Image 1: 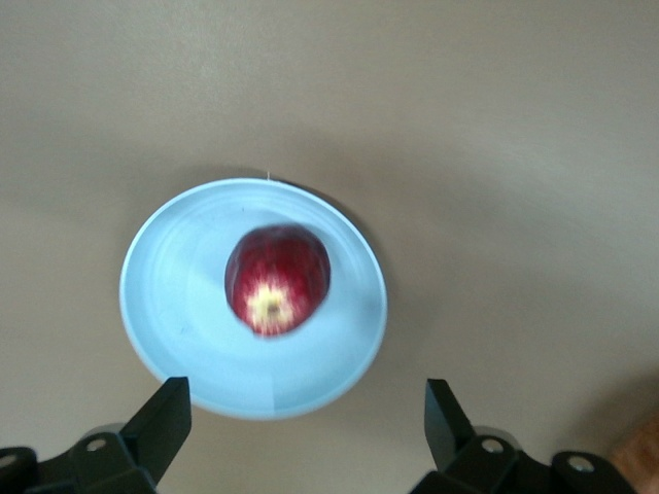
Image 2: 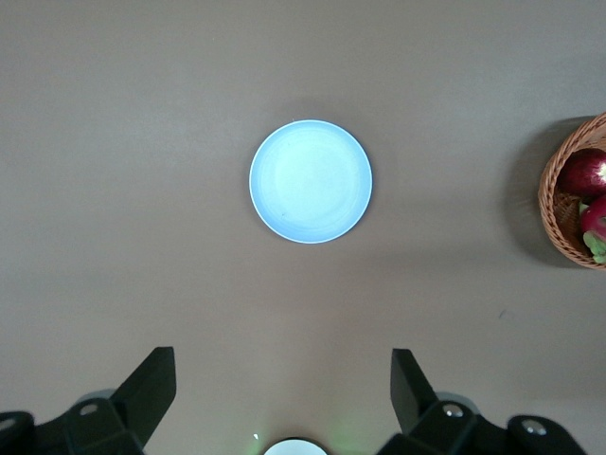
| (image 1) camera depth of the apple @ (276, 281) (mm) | 233 |
